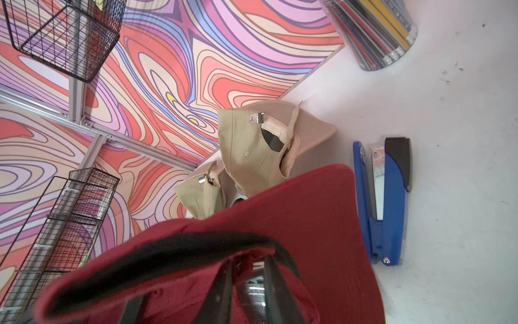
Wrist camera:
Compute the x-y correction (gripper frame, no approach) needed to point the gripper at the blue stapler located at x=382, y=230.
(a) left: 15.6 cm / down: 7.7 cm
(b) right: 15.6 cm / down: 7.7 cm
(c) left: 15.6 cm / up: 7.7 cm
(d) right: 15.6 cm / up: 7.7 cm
b
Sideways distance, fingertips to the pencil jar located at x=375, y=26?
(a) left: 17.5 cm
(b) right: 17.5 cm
b
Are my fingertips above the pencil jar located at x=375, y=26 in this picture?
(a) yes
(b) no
b
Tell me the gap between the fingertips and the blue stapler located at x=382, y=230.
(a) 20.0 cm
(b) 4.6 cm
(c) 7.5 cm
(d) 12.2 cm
a
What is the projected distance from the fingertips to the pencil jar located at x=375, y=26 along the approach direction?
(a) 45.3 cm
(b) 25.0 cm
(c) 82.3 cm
b
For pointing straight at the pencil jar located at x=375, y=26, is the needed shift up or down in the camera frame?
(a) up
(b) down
a
